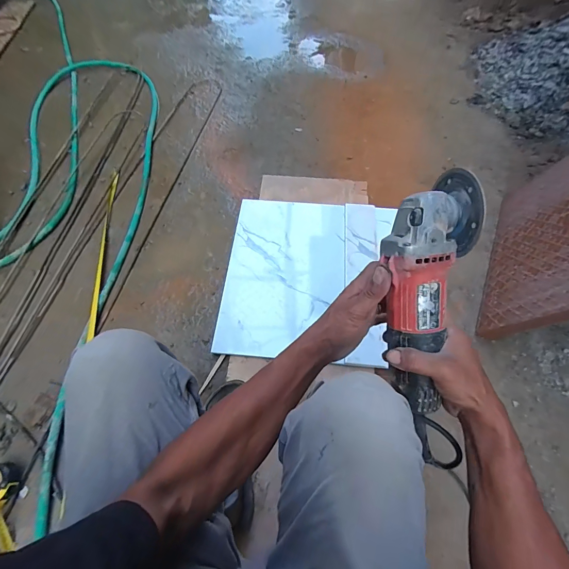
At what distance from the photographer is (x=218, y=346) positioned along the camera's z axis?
784 mm

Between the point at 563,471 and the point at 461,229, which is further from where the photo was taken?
the point at 563,471

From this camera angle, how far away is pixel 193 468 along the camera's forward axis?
316 mm

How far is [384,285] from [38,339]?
893 mm

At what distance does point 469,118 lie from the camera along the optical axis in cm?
125.4

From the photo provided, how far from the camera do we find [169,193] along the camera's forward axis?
1.073 meters

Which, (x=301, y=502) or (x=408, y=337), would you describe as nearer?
(x=301, y=502)

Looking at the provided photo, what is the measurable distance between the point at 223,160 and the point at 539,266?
0.983 m

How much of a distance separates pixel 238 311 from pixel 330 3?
188.3 cm

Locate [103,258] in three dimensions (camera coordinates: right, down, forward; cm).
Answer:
(-52.0, -7.3, 93.4)

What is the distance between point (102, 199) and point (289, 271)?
674 mm

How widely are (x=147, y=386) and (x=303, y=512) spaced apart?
0.645ft

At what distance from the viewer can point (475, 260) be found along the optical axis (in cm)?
93.3

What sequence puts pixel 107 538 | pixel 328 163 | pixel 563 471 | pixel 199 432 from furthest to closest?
pixel 328 163 > pixel 563 471 > pixel 199 432 > pixel 107 538

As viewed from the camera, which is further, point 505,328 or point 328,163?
point 328,163

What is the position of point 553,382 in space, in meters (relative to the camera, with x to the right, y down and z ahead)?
(0.604, 0.220, 0.729)

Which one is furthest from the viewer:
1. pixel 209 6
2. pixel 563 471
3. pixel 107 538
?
pixel 209 6

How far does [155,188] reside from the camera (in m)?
1.079

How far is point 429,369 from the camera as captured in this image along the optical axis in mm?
332

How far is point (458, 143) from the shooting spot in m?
1.178

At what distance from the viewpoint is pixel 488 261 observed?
0.925m

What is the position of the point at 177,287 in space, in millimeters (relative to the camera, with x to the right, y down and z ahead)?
(-295, 9, 896)

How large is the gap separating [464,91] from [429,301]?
1.423 m
